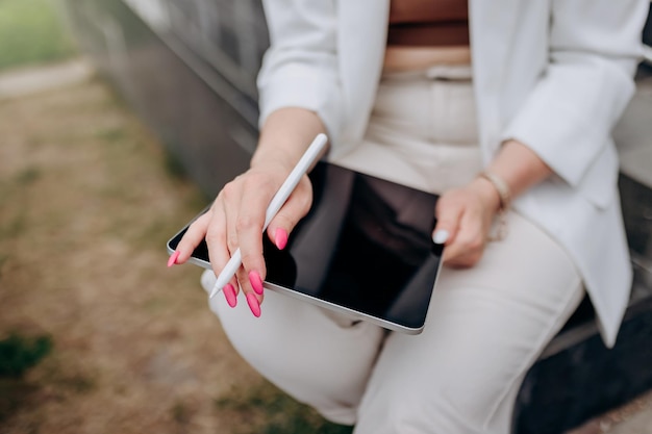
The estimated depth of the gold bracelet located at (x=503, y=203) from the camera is 32.3in.
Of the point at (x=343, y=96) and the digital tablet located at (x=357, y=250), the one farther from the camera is the point at (x=343, y=96).
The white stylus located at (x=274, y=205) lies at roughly 29.4in from the camera.
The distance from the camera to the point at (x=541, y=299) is 31.2in.
